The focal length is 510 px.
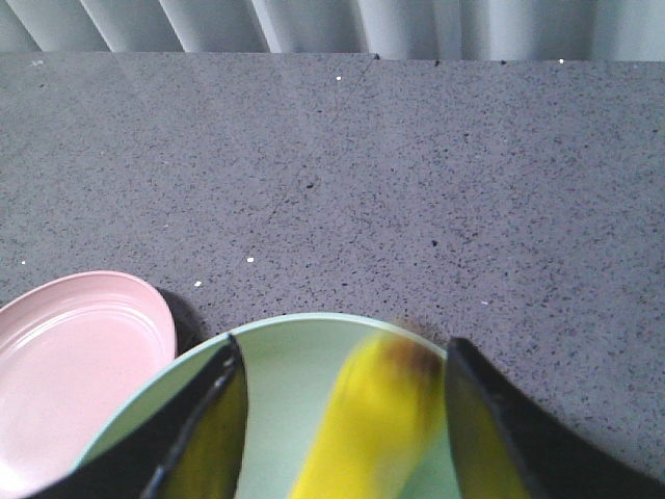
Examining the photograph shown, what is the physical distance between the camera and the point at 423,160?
0.42 m

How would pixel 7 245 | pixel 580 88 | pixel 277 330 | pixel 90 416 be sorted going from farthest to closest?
pixel 7 245, pixel 580 88, pixel 90 416, pixel 277 330

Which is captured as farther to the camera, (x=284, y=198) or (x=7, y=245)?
(x=7, y=245)

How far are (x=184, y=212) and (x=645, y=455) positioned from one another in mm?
372

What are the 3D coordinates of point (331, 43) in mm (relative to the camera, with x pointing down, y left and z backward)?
(-219, 5, -572)

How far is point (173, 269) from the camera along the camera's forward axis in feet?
1.33

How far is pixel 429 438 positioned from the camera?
7.57 inches

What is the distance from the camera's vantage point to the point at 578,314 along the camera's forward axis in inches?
11.65

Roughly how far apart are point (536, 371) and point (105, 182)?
0.44 metres

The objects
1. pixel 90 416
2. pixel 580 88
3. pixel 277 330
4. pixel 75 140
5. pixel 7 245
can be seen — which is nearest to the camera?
pixel 277 330

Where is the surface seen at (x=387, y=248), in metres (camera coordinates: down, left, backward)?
(0.007, -0.036, -0.364)

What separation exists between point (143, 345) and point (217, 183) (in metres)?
0.17

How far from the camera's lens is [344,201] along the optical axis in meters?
0.41

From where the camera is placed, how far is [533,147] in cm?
39.6

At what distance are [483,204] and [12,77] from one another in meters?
0.76

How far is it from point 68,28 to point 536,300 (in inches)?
28.47

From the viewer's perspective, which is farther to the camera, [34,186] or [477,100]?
[34,186]

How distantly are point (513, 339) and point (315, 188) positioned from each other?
20.6 cm

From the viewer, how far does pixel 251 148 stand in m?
0.49

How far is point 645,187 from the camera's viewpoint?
344 mm

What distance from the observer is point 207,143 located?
51.8 cm

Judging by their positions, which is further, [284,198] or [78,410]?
[284,198]

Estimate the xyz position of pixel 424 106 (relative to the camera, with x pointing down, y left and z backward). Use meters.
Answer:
(-0.121, -0.080, -0.467)
